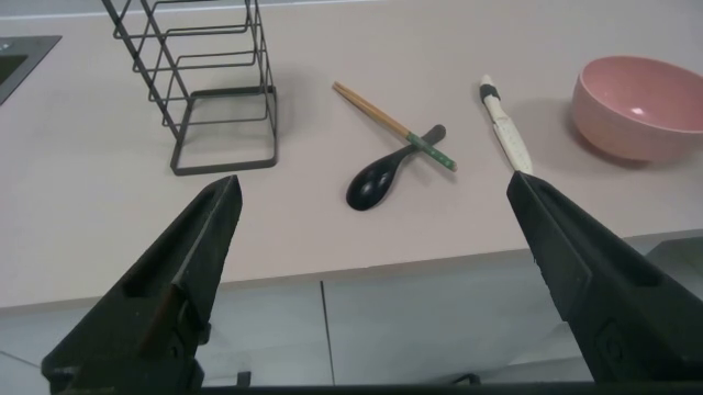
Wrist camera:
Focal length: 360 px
(1) Tell me the distance from the viewpoint to the surface at (255, 104).
Solution: 0.470 m
(2) How far away does the surface at (529, 195) sit from the point where this was shot?
Solution: 0.111 m
(3) Need the farther of the surface at (211, 55) and the surface at (430, 170) from the camera.
Solution: The surface at (211, 55)
(4) From where this photo was taken, how far away is the surface at (650, 121)?
Solution: 0.445 m
(5) what is distance of the surface at (442, 275) to the camera
Solution: 0.395 m
